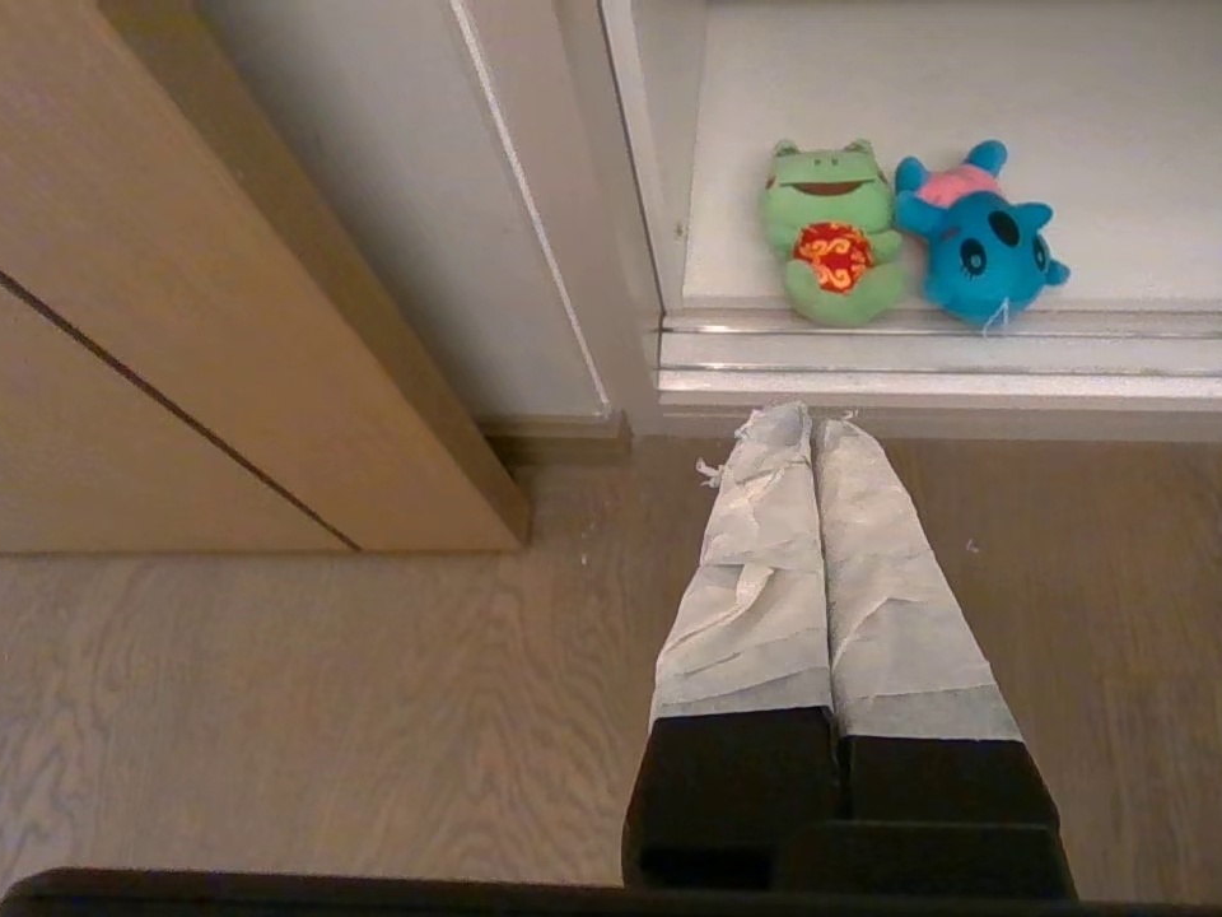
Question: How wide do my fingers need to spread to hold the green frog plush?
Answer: 111 millimeters.

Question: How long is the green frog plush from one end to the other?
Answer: 168 millimeters.

